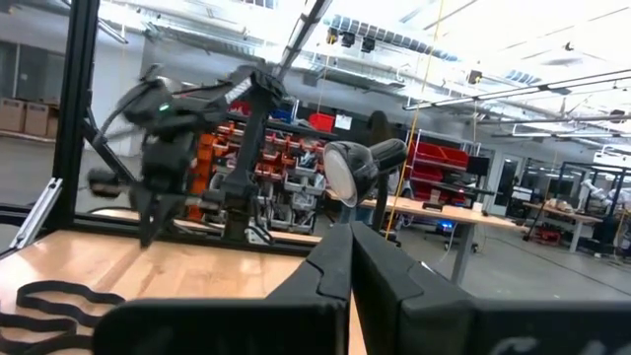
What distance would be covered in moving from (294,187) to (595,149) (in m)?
5.698

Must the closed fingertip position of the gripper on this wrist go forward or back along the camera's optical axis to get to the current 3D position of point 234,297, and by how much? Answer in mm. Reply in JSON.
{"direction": "forward", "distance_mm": 410}

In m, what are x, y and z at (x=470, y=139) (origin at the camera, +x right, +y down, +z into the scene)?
(2.548, -0.652, 5.259)

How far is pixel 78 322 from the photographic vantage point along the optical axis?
38.6 centimetres

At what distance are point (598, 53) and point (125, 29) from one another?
6.301 metres

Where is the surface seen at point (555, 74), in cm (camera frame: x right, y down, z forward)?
(337.1, -147.6, 445.7)

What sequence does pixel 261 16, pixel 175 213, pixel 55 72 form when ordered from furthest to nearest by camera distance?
pixel 55 72
pixel 261 16
pixel 175 213

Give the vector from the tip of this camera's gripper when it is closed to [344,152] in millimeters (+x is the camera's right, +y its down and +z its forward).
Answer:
(38, -65, 454)

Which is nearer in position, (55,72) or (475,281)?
(475,281)

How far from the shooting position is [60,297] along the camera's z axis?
42.9 cm

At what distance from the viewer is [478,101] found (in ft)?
17.064

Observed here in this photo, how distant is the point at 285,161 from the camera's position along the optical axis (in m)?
2.283

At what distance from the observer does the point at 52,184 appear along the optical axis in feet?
2.031

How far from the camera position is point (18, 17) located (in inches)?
166.59

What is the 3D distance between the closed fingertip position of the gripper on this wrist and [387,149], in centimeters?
50.4

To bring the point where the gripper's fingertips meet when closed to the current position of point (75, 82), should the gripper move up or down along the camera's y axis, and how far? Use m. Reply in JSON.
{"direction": "up", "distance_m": 0.206}

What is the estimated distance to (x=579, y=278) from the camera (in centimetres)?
415.7

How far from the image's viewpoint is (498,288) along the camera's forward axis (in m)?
3.211

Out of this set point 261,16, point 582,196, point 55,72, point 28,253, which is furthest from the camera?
point 582,196

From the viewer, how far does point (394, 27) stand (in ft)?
12.962

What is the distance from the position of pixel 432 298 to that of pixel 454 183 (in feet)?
14.558

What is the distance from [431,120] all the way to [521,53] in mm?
1506

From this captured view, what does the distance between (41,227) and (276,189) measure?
1.727m

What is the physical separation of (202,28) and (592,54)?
16.967 ft

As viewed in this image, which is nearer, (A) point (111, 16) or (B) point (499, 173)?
(A) point (111, 16)

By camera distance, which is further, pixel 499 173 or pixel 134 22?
pixel 499 173

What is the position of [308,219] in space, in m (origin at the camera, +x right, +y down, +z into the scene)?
(-0.065, 0.300, 2.366)
